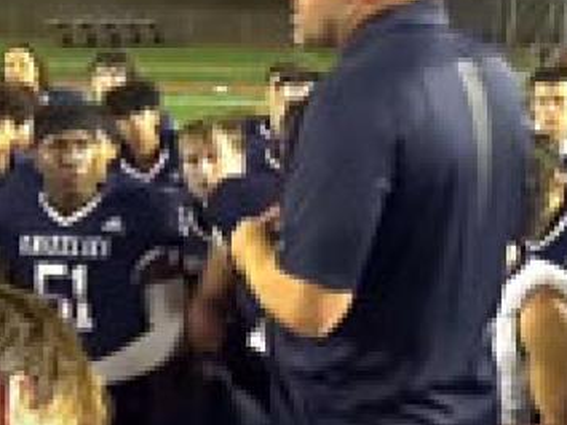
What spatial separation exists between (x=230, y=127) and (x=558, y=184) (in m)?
2.00

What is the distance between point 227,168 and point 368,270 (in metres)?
3.60

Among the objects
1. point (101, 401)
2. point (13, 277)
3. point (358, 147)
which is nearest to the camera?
point (101, 401)

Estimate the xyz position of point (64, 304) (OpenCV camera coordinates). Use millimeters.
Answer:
(-693, 291, 5383)

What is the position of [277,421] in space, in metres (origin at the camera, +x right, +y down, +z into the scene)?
(-0.01, 0.40, 3.21)

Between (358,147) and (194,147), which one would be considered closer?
(358,147)

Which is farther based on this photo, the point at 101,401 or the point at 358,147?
the point at 358,147

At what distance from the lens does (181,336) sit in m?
5.40

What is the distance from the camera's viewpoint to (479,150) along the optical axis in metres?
2.92

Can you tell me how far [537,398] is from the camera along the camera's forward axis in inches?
172

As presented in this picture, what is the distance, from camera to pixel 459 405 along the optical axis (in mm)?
3068

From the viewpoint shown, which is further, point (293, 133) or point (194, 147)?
point (194, 147)

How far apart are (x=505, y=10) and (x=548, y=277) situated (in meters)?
32.1

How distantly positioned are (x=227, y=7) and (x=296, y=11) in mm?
39932

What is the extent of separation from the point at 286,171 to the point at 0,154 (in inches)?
154

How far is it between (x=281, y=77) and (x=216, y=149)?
4.89 ft

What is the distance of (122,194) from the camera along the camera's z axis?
17.9 feet

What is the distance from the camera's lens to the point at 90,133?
5.40 metres

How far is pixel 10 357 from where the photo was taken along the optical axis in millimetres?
1898

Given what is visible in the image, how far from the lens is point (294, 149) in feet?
9.67

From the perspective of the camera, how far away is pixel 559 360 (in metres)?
4.28

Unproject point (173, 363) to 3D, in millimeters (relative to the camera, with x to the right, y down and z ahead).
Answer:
(-358, 491, 5507)

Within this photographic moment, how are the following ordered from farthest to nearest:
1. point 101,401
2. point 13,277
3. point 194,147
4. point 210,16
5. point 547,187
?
point 210,16, point 194,147, point 13,277, point 547,187, point 101,401
